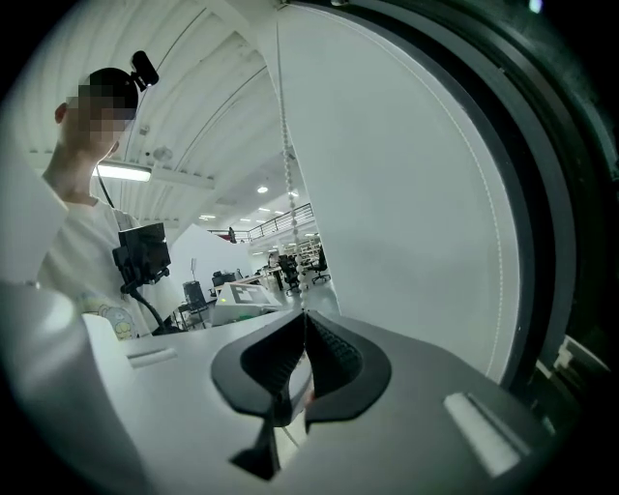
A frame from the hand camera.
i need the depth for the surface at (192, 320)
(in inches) About 109.8 in.
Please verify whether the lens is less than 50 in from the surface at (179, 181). No.
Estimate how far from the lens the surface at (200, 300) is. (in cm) About 346.8 cm.
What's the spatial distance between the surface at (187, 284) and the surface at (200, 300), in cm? About 58.4 cm.
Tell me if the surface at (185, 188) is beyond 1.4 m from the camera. Yes.
